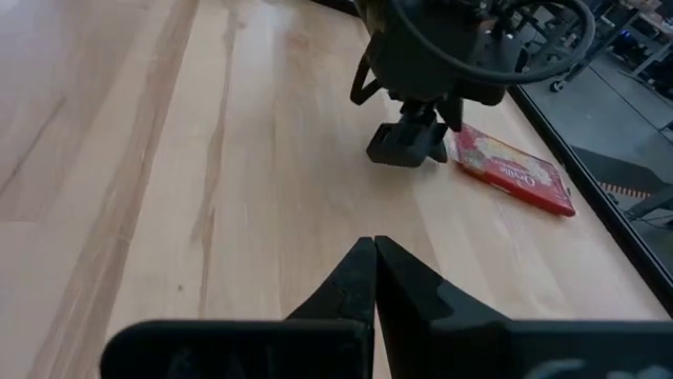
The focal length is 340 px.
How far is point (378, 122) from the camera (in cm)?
39.9
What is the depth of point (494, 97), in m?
0.267
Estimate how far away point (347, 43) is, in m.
0.499
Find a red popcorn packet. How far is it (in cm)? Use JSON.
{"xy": [517, 173], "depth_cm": 42.0}
